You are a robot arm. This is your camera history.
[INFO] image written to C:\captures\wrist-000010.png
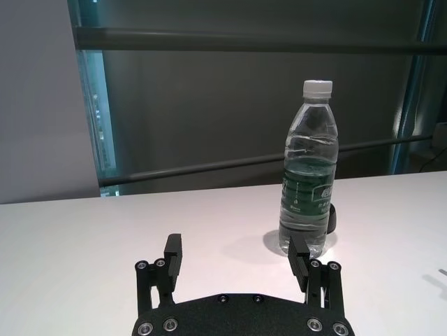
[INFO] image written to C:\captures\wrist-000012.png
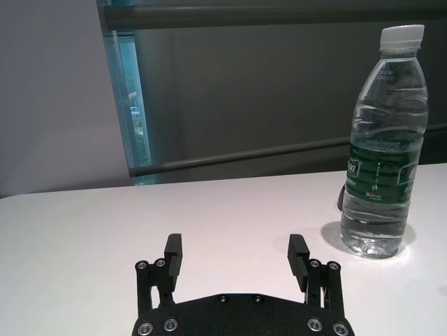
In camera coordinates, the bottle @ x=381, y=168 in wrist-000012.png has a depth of 248 mm.
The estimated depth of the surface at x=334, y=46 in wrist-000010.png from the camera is 829 mm.
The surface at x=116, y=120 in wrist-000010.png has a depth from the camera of 901 mm.
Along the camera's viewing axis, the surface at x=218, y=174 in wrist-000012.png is 989 mm out.
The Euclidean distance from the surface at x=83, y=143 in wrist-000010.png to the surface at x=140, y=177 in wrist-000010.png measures 270 mm.
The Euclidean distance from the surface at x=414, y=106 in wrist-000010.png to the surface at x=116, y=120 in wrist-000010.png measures 1276 mm.
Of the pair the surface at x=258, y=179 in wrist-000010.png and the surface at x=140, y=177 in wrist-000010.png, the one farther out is the surface at x=258, y=179 in wrist-000010.png.
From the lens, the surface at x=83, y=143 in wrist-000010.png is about 529 mm away.
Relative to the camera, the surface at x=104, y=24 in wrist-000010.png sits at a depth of 772 mm.
